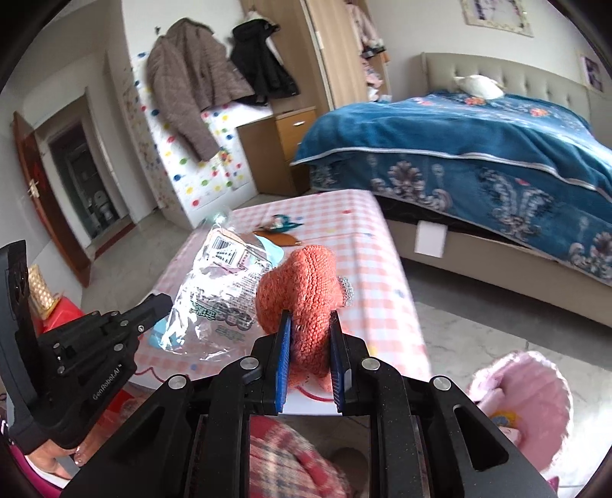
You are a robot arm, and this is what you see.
Depth comparison between the orange knitted glove at (x=302, y=291) and the wrapper at (x=222, y=291): which is farther?
Options: the wrapper | the orange knitted glove
-> the wrapper
what is distance of the spot at pixel (x=188, y=154) to the camera
Options: 2.556 m | 1.300 m | 0.661 m | 0.336 m
-> 1.300 m
From where the camera sits, does the spot at pixel (x=374, y=184) lie nearer than the spot at pixel (x=130, y=272)?
Options: No | Yes
-> Yes
Please report the distance between the lens and the spot at pixel (x=300, y=185).
Options: 5.124 m | 2.849 m | 1.584 m
-> 1.584 m
How far away does the spot at pixel (x=481, y=233) sit from the point where this was shot?
Options: 0.244 m | 0.491 m
-> 0.491 m
Where along the depth axis is the spot at pixel (x=431, y=368), counting from the camera?
Options: 0.550 m | 2.404 m | 1.150 m
-> 0.550 m
How far is the spot at pixel (x=486, y=307) to the orange knitted glove at (x=302, y=291)?
Options: 1.773 m | 1.200 m | 0.812 m
-> 0.812 m
Depth reading at the spot at pixel (x=486, y=307)?
Options: 0.941 m | 0.629 m
-> 0.629 m
